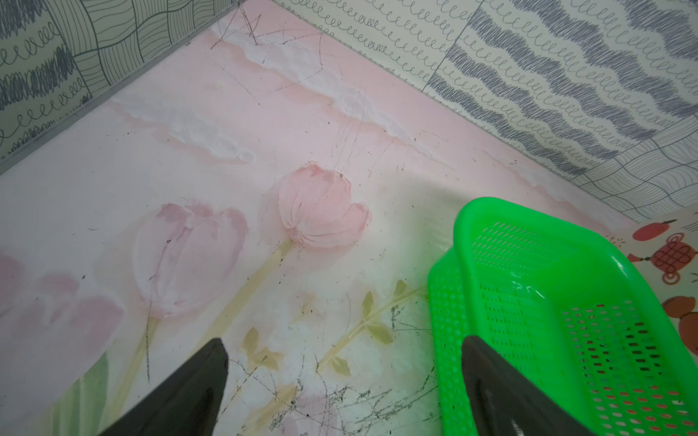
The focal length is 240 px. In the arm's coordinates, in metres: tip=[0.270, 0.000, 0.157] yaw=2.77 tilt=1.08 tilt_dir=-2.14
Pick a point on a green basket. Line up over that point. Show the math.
Green basket: pixel (534, 285)
Spot straight below the gripper: (288, 367)
Offset right in the image ≈ 0.328 m
Offset up in the image ≈ 0.095 m
Image right, in the arm's axes = (cos(yaw), sin(yaw)) = (cos(2.77), sin(2.77)) = (-0.932, 0.363)
Image up, in the arm's axes = (-sin(yaw), cos(yaw)) = (-0.363, -0.932)
Move = offset right × image right + offset up × image up = 0.328 × (-0.932, 0.363) + 0.095 × (-0.363, -0.932) = (-0.340, 0.031) m
New position = tip + move = (0.270, 0.000) + (-0.340, 0.031) = (-0.070, 0.031) m
Length of the move = √((-0.340)² + 0.031²) = 0.341 m
Lined up to begin with (within 0.02 m)? 0.341 ≥ 0.02, so no
